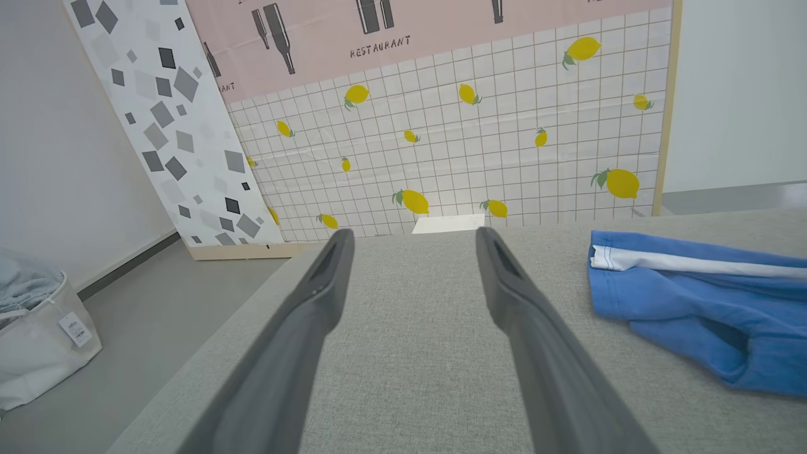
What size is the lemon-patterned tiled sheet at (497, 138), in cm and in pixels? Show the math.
Actual size: about 123.8 cm
Opposite edges: (258, 181), (662, 110)
Size in the image = sqrt((662 - 258)^2 + (181 - 110)^2) = 410 px
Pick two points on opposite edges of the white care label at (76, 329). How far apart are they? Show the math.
Actual size: about 10.6 cm
Opposite edges: (65, 316), (86, 342)
Size in the image = sqrt((86 - 65)^2 + (342 - 316)^2) = 33 px
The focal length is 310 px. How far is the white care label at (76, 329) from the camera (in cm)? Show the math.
Depth = focal length * actual size / size in the image = 310 * 10.6 / 33 = 99.6 cm
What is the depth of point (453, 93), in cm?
82.7
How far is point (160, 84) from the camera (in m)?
1.040
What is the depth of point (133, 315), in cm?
117.4
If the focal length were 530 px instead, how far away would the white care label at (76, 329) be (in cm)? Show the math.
Depth = focal length * actual size / size in the image = 530 * 10.6 / 33 = 170.2 cm
